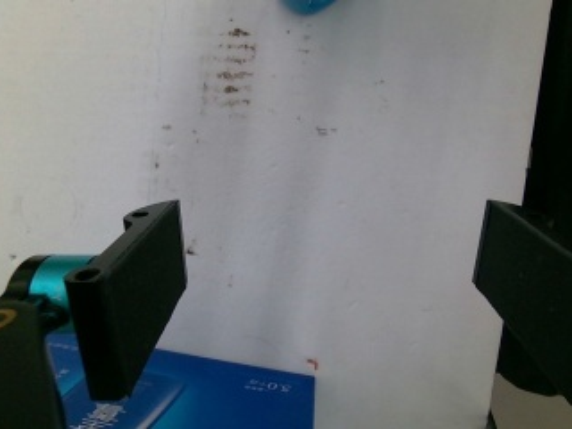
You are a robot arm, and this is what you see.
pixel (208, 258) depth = 31.6 cm
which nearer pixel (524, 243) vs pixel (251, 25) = pixel (524, 243)
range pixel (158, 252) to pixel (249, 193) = 22.5 cm
